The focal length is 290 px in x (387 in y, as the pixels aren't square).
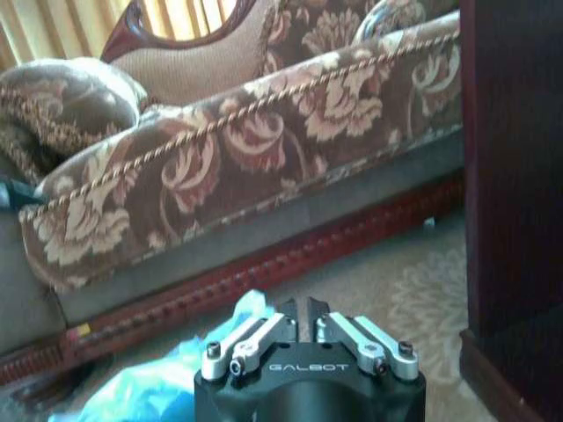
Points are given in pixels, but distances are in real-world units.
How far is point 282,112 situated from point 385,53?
26.9 cm

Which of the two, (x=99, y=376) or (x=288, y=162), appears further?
(x=99, y=376)

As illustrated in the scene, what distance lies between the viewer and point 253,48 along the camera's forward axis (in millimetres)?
1448

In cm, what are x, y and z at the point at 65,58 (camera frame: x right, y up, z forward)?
(-150.3, 81.4, 194.3)

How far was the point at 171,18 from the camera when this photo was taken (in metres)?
2.004

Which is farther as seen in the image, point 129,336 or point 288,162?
point 129,336

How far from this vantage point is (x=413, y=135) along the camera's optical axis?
0.683 metres

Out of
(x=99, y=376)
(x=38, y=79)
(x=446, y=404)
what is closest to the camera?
(x=446, y=404)

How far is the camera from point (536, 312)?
1.611 ft

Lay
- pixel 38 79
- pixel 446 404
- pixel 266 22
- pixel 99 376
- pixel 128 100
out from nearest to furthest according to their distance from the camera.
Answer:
1. pixel 446 404
2. pixel 38 79
3. pixel 99 376
4. pixel 128 100
5. pixel 266 22

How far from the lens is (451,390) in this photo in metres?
0.513

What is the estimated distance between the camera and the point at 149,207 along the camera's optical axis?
2.066 feet

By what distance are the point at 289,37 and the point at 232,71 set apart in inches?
14.60

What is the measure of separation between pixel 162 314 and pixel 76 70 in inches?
22.11

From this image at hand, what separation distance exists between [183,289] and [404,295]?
1.911 ft

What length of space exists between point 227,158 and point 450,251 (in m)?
0.660

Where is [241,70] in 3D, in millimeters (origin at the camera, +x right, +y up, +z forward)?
(-216, 549, 1433)

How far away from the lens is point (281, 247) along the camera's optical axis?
2.583ft

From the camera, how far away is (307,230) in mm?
795

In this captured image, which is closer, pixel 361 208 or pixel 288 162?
pixel 288 162

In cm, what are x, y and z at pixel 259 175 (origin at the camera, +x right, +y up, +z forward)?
(-5.5, 7.0, 64.8)

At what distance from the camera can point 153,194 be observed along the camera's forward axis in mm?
628

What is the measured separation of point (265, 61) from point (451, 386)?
1.076 meters
